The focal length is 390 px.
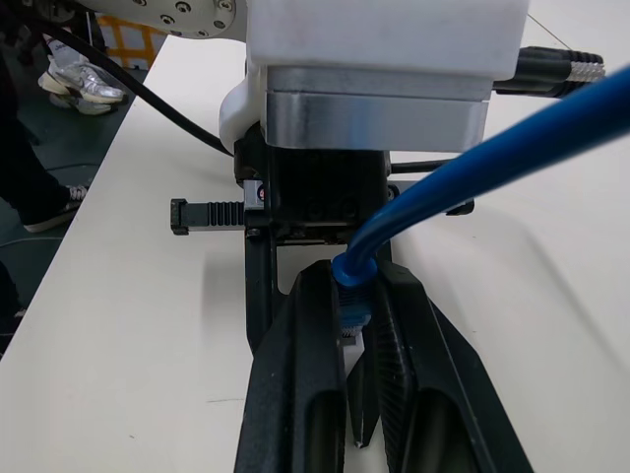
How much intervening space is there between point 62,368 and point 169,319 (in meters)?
0.048

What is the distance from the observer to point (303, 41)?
0.220 feet

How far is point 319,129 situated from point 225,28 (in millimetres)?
140

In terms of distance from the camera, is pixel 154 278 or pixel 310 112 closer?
pixel 310 112

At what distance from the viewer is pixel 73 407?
6.14 inches

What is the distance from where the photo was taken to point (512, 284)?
0.208 m

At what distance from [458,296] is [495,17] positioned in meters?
0.154

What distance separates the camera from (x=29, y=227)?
1.034 meters

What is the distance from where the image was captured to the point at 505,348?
0.602ft

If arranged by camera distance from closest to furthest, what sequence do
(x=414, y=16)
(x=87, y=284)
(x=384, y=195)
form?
(x=414, y=16) < (x=384, y=195) < (x=87, y=284)

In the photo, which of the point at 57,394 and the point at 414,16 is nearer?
the point at 414,16

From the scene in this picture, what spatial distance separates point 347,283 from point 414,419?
1.16 inches

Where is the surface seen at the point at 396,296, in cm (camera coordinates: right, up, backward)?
(1.6, -1.1, -7.5)

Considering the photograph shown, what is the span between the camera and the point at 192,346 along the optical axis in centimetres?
17.4

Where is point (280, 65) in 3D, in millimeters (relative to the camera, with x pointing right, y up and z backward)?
(-6, 31, -70)

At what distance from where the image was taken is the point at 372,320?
0.082m

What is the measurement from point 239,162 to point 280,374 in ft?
0.284

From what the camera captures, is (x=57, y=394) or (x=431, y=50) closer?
(x=431, y=50)

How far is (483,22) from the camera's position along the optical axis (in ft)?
0.224

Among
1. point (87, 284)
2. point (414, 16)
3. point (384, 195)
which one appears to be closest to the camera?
point (414, 16)

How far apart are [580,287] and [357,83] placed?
0.203m

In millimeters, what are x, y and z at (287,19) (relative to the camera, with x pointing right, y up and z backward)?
(-4, 37, -65)

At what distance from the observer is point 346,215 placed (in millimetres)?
123
